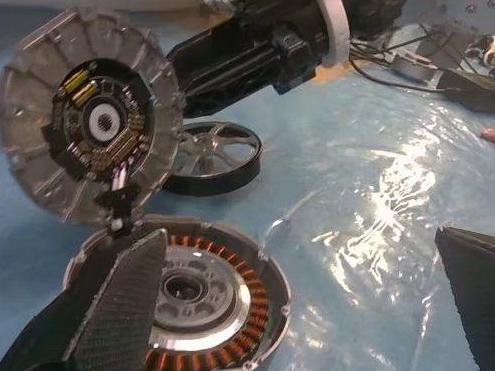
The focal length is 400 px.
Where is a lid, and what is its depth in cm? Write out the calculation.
Position in the image: (90, 103)
Edges: (72, 222), (103, 12)
Size in the image = sqrt((103 - 72)^2 + (222 - 12)^2) = 212 px
True size ≈ 8.4 cm
Distance = focal length * true size / size in the image = 400 * 8.4 / 212 = 15.8 cm
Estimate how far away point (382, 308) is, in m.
0.231
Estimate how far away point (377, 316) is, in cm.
22.5
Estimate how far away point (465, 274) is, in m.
0.088
